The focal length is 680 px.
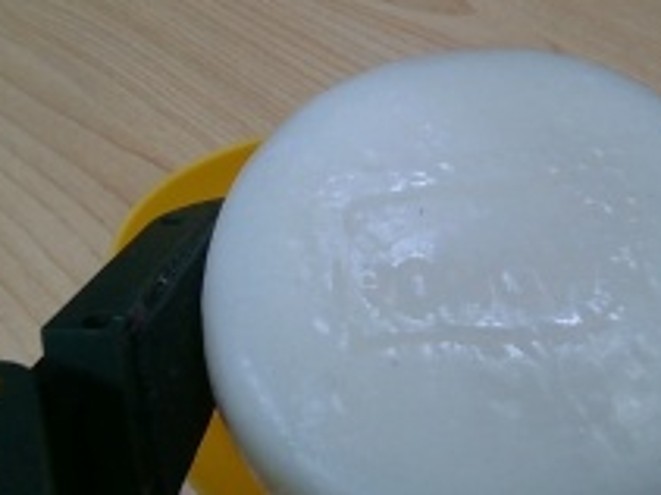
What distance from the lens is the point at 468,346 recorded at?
0.066 m

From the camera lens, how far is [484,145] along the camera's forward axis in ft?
0.246

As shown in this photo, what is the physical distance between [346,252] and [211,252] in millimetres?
17

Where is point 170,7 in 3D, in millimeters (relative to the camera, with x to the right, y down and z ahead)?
(-52, -79, 230)

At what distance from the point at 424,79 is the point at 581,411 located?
0.043 meters

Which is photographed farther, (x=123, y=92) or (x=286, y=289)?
(x=123, y=92)

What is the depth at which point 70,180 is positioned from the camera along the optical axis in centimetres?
20.8

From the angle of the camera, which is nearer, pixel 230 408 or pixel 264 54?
pixel 230 408

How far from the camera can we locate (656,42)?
18.6 cm

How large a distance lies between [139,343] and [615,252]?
0.160 ft

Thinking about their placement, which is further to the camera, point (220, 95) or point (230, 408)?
point (220, 95)

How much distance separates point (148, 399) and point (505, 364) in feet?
0.117

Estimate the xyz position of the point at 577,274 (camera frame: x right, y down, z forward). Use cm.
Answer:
(2.5, 0.3, 6.8)

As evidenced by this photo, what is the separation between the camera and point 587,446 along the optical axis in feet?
0.203

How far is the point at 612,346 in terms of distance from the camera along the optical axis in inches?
2.54

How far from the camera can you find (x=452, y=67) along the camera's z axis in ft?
0.272

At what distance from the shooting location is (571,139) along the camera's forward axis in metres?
0.074

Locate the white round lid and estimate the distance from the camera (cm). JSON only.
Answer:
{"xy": [496, 314], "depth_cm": 6.7}
